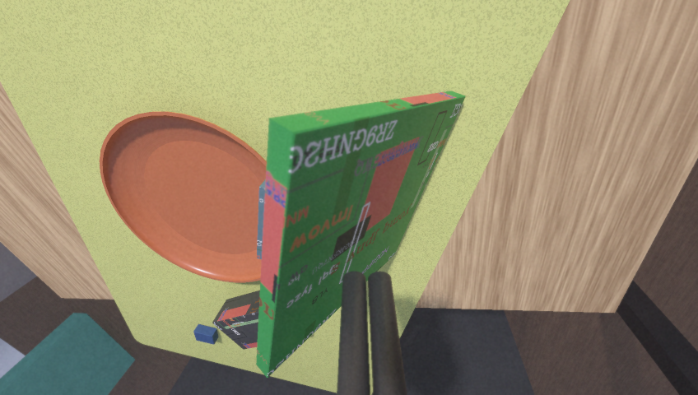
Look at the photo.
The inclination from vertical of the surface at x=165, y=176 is 90°.
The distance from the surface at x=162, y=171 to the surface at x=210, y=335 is 0.269 m.
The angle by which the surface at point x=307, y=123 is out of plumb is 0°.
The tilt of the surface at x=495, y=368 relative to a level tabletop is 90°.
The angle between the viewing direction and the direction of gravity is 34°.
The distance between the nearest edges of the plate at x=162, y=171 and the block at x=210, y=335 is 0.144 m.
